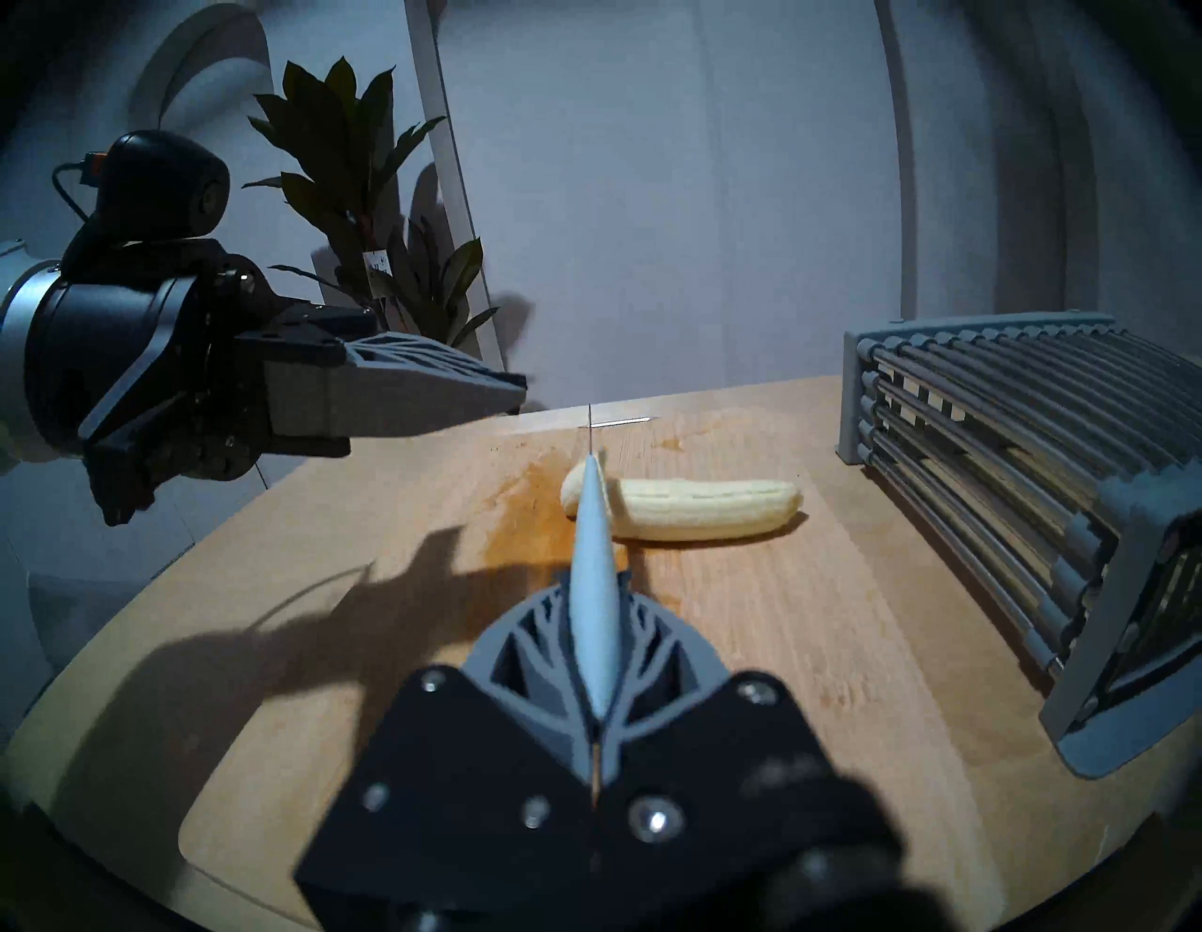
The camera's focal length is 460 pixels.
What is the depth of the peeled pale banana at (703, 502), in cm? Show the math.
Actual size ~ 2.8 cm
Opposite edges: (703, 482), (703, 539)
Size in pixels = 539 - 482 = 57 px
Depth = focal length * actual size / size in pixels = 460 * 2.8 / 57 = 22.6 cm
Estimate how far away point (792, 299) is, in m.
1.295
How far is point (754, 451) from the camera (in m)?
0.305
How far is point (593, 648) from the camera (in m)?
0.085
